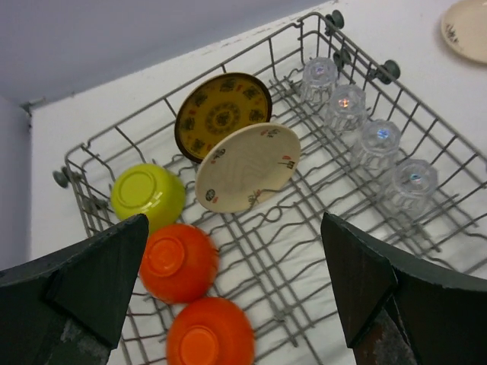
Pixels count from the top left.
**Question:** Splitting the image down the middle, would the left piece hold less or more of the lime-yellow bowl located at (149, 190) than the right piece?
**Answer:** More

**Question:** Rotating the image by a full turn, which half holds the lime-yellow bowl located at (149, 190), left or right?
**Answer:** Left

